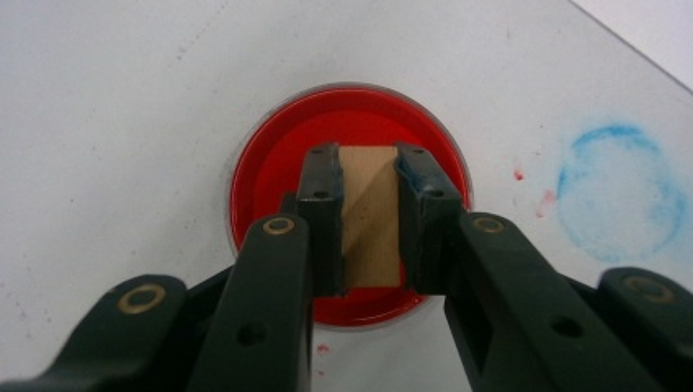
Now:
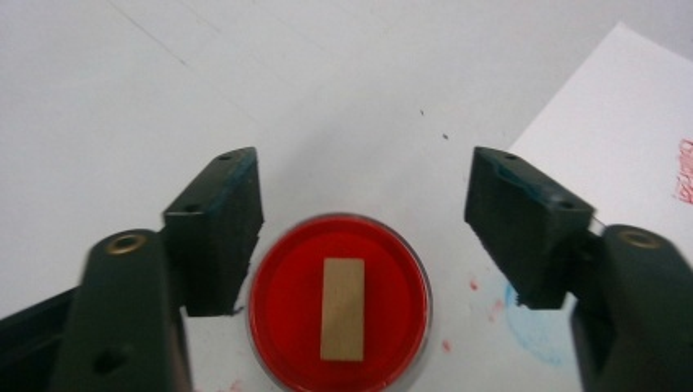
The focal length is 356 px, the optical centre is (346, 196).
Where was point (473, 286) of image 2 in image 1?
[518, 176]
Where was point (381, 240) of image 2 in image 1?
[404, 119]
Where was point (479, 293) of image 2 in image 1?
[525, 183]
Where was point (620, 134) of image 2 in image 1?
out of view
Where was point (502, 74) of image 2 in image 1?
out of view
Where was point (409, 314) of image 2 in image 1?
hidden
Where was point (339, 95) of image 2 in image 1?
out of view
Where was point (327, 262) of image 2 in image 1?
[340, 147]
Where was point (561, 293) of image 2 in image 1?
on the gripper
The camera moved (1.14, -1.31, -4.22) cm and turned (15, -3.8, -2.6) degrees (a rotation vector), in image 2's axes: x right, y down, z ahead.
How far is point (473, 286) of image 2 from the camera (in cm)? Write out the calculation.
Same point in image 1: (518, 176)
Lens distortion: small
Corrected for the turn = (518, 176) rotated by (-15, 3.8, 2.6) degrees = (551, 280)
Shift in x = 551 - 473 = 78 px
Pixels from centre = 551 - 346 = 205 px
Depth = (focal length * move right - pixels from centre * move ahead) / shift = (356 * 1.14 - 205 * (-4.22)) / 78 = (405.84 - (-865.1)) / 78 = 1270.94 / 78 = 16.3 cm
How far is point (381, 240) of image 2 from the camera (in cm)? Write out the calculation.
Same point in image 1: (404, 119)
Lens distortion: small
Corrected for the turn = (404, 119) rotated by (-15, 3.8, 2.6) degrees = (429, 216)
Shift in x = 429 - 381 = 48 px
Pixels from centre = 429 - 346 = 83 px
Depth = (focal length * move right - pixels from centre * move ahead) / shift = (356 * 1.14 - 83 * (-4.22)) / 48 = (405.84 - (-350.26)) / 48 = 756.1 / 48 = 15.8 cm
